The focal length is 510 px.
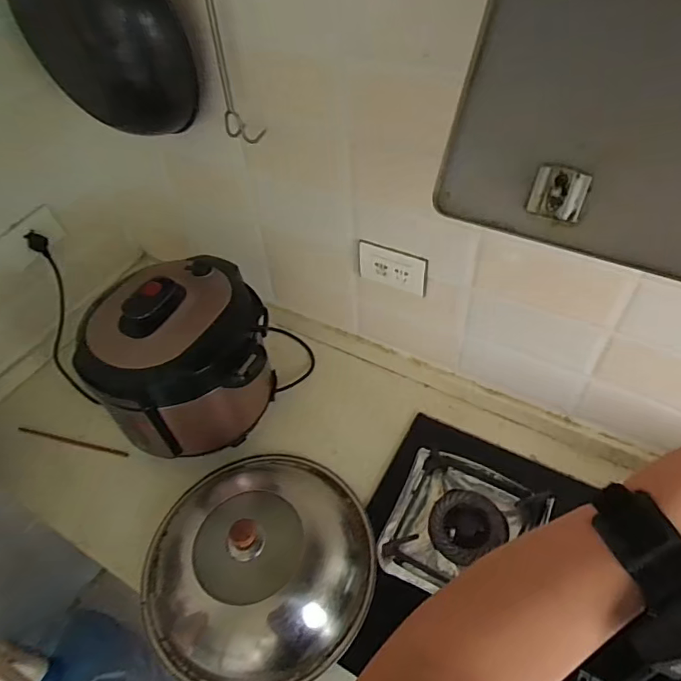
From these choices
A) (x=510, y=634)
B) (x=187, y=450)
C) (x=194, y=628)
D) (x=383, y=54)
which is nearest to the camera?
(x=510, y=634)

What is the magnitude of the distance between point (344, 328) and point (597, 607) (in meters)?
0.77

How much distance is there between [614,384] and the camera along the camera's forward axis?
76.1cm

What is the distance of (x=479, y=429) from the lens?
0.89 m

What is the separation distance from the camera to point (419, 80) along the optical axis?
0.71 m

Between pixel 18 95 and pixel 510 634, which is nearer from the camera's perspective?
pixel 510 634

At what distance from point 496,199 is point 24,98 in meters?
0.72

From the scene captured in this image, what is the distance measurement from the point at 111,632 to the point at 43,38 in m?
1.15

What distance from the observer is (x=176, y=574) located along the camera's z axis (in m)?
0.75

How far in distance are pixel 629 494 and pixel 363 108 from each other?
598 millimetres

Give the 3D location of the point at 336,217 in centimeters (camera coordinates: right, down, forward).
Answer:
(-0.7, -20.4, 84.2)

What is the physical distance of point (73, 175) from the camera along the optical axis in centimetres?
95.7

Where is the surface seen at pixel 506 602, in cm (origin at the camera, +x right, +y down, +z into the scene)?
(9.7, 15.3, 29.5)

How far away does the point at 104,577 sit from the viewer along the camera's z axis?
1.49 m

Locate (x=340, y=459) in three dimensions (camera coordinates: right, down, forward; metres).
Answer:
(-0.001, 0.207, 0.880)

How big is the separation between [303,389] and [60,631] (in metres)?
0.74

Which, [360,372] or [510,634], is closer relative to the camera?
[510,634]

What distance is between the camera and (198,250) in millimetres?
1316

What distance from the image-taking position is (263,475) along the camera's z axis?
0.83m

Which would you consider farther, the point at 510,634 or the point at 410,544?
the point at 410,544

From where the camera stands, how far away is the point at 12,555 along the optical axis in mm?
1131

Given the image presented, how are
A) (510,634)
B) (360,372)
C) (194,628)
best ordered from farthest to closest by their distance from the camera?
(360,372)
(194,628)
(510,634)

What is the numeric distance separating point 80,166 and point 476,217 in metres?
0.87
